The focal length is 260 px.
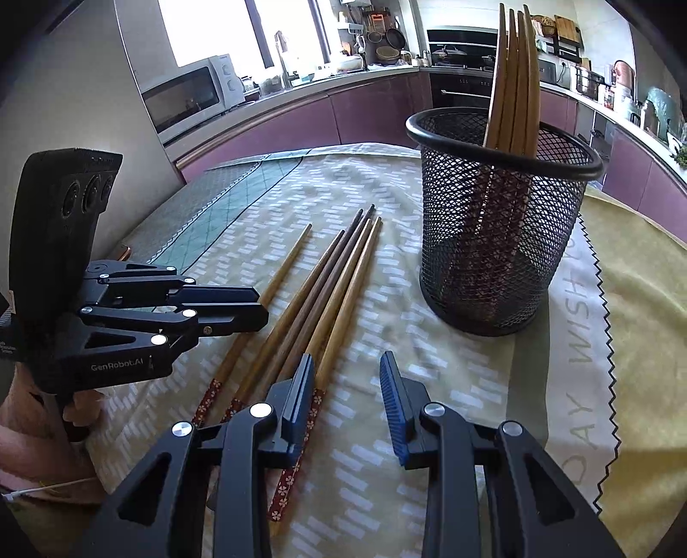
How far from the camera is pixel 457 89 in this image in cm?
143.8

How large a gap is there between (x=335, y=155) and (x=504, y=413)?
0.321m

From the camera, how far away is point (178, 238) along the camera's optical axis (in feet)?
0.879

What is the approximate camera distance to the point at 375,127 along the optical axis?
1238mm

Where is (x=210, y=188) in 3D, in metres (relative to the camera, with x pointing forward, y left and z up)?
(0.352, 0.212, 0.171)

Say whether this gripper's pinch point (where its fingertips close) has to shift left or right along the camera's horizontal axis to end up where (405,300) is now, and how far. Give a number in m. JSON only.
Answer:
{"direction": "right", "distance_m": 0.034}

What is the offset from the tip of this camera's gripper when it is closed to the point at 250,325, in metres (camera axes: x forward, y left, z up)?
(0.017, 0.056, 0.020)

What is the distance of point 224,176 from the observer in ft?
1.221

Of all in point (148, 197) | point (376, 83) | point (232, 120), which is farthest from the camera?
point (376, 83)

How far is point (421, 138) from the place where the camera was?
0.077 metres

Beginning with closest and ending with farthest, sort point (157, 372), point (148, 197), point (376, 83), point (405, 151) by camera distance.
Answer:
1. point (157, 372)
2. point (405, 151)
3. point (148, 197)
4. point (376, 83)

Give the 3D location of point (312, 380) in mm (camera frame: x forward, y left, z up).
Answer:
(105, 13, -34)

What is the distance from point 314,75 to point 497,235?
1845 millimetres

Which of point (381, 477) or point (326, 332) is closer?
point (381, 477)

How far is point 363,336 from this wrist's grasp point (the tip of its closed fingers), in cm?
2.1

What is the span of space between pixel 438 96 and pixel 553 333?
2.272m

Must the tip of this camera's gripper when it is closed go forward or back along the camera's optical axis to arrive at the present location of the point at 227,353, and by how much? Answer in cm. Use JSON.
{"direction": "forward", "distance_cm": 2.1}

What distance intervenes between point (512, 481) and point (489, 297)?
0.268 feet

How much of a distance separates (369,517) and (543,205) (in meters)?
0.136

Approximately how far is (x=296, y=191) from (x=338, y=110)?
958mm

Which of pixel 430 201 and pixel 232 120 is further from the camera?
pixel 232 120

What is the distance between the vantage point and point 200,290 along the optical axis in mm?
144

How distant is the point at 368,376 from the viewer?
12.5 centimetres

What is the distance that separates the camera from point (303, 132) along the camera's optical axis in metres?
0.817

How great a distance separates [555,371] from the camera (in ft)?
0.326

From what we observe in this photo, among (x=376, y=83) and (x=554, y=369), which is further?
(x=376, y=83)

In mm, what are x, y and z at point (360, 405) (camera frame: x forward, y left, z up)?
(116, -7, -51)
